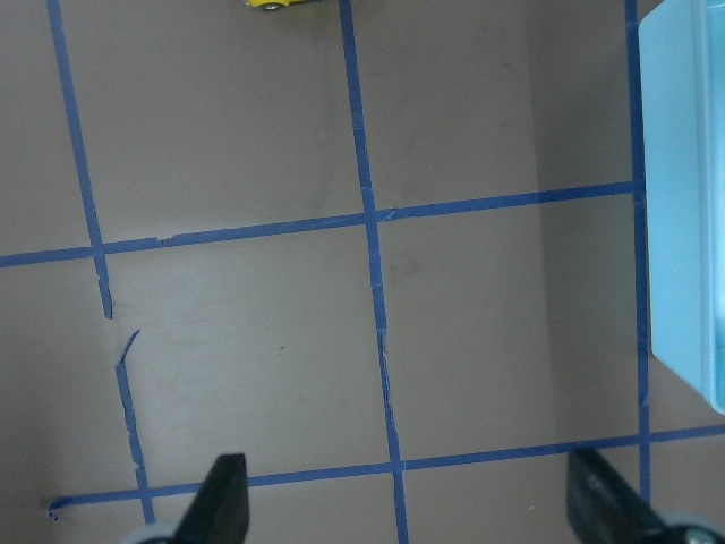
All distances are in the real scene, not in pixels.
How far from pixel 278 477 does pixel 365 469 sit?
0.085m

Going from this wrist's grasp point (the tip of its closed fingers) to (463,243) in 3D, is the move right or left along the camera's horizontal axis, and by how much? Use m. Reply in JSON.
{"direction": "right", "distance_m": 0.077}

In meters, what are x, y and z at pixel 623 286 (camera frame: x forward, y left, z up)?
(0.480, -0.236, -0.013)

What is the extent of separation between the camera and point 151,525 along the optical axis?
0.522 metres

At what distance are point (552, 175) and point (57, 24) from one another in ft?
1.449

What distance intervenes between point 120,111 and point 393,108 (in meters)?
0.235

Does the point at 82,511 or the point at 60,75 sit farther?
the point at 82,511

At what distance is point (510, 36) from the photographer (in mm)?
443

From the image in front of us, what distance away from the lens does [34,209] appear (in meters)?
0.467

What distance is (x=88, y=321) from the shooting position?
485mm

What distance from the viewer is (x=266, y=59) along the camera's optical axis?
446 millimetres

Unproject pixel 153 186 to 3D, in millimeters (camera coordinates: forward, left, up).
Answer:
(464, 186, 75)

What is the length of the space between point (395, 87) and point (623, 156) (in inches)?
8.18

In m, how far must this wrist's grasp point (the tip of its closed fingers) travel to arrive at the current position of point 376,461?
0.372

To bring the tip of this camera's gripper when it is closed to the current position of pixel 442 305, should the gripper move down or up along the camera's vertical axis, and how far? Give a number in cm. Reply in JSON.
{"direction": "up", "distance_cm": 2.7}

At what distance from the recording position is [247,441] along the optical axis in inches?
19.92

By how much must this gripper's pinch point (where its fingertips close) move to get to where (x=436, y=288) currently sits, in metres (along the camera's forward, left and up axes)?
(0.320, -0.054, 0.043)

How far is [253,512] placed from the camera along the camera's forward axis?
519 millimetres

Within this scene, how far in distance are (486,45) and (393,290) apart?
224 mm

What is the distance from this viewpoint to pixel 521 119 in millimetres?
455

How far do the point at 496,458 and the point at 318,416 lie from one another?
6.95 inches

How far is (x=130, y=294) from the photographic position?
1.576 feet

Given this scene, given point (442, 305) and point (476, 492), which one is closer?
point (442, 305)

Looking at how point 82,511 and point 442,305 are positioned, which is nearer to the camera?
point 442,305

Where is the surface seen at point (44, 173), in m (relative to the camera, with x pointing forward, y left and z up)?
(0.462, 0.281, 0.086)
